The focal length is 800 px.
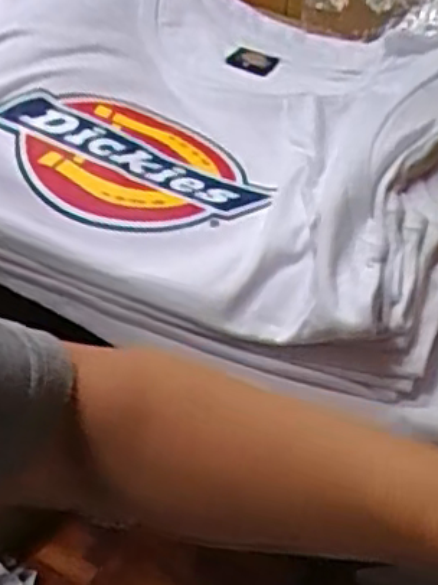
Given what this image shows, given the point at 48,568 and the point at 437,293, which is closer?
the point at 437,293

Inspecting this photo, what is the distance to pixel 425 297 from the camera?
51.2 cm

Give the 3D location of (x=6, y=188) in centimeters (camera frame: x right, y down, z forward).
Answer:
(-16.1, -7.6, 64.0)

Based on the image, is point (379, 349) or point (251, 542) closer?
point (251, 542)

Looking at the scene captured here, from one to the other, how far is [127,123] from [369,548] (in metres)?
0.467

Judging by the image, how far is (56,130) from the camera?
65.2cm

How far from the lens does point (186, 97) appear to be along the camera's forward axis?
714 millimetres

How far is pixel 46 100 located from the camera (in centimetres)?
67.0

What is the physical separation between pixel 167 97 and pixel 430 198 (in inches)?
10.68

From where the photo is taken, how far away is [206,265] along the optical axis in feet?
1.863

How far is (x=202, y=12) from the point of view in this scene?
797 millimetres

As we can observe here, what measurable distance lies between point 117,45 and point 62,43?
51 millimetres

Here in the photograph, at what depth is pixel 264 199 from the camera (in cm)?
59.8

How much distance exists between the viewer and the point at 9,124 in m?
0.656

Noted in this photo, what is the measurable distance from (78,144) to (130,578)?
3.081 feet

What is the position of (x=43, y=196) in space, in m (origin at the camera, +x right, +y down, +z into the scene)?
(-0.130, -0.069, 0.625)

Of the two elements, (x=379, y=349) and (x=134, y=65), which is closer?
(x=379, y=349)

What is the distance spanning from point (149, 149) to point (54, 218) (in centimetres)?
9.5

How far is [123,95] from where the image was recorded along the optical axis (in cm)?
69.2

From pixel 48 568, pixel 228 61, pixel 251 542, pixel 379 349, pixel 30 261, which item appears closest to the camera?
pixel 251 542

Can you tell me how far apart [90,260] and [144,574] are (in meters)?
0.917

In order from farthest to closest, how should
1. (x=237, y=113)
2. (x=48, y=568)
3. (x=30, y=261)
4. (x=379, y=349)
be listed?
(x=48, y=568), (x=237, y=113), (x=30, y=261), (x=379, y=349)

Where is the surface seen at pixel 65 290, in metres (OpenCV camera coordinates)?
(-0.114, 0.000, 0.611)
